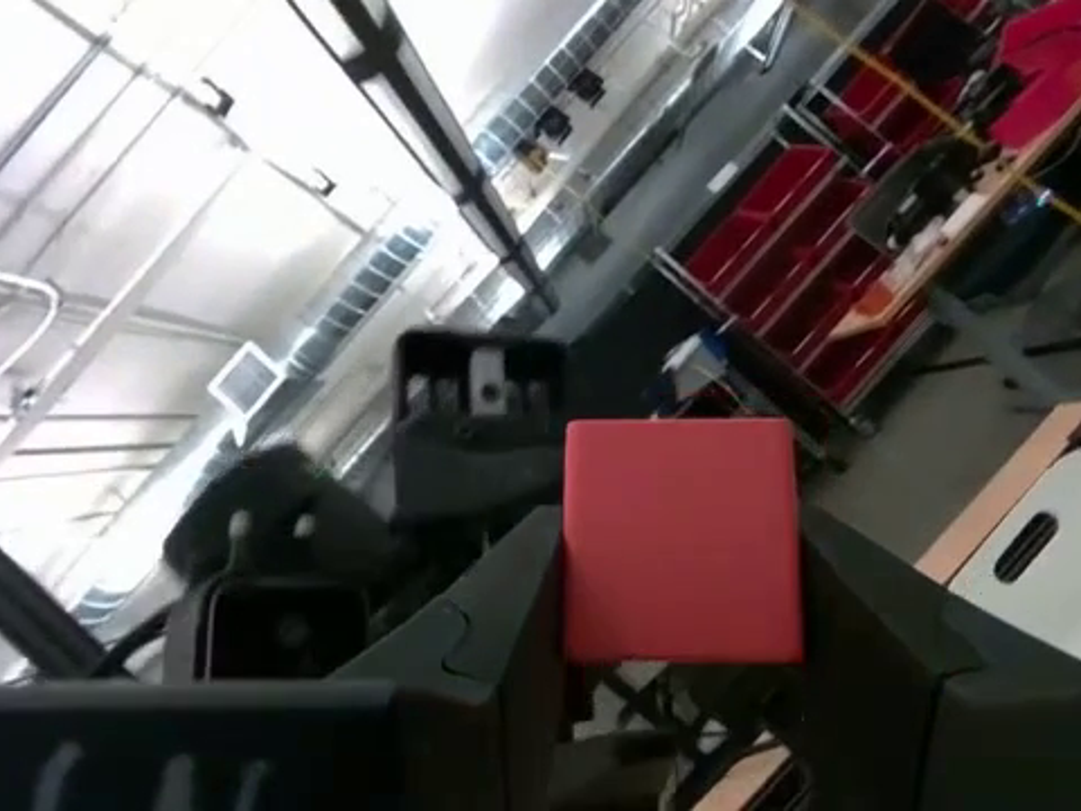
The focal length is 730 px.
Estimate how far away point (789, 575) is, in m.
0.087
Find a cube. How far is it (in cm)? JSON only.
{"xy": [681, 541], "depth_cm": 9.0}
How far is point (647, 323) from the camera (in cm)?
397.6
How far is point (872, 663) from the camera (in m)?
0.069
